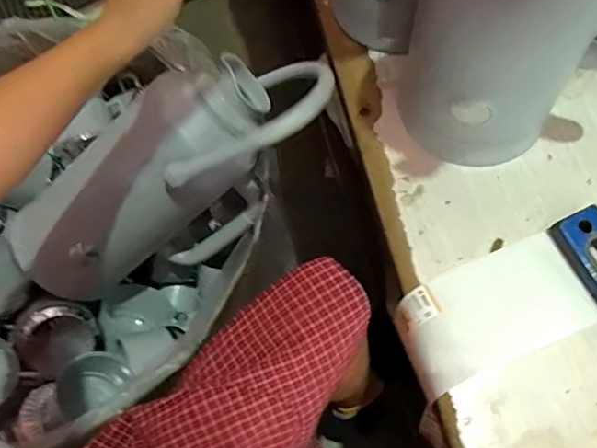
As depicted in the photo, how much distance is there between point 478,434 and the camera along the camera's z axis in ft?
1.627

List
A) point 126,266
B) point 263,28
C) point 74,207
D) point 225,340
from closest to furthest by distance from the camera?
1. point 225,340
2. point 74,207
3. point 126,266
4. point 263,28

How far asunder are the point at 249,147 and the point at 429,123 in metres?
0.202

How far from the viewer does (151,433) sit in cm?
51.6

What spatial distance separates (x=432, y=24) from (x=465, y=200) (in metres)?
0.190

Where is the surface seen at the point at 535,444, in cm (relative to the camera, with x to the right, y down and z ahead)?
(22.2, 20.7, 49.1)

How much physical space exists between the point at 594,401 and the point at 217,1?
5.660 ft

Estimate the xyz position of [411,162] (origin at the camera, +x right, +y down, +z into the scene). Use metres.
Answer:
(0.131, -0.071, 0.619)

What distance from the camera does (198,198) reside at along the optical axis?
0.692 metres

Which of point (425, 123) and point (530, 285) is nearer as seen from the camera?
point (530, 285)

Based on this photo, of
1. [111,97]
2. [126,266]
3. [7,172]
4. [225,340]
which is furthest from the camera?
[111,97]

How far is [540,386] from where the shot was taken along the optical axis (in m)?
0.506

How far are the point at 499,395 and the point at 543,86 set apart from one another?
0.987 ft

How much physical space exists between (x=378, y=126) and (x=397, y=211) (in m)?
0.113

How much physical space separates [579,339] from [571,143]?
9.13 inches

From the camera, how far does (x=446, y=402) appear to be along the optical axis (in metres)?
0.511

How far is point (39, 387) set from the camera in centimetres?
76.0

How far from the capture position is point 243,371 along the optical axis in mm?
506

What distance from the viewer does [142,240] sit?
74.7 centimetres

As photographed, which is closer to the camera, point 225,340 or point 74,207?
point 225,340

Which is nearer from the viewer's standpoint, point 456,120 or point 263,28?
point 456,120

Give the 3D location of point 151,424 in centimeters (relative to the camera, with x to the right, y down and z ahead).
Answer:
(-14.1, 19.2, 51.8)

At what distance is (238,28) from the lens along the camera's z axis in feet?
6.917
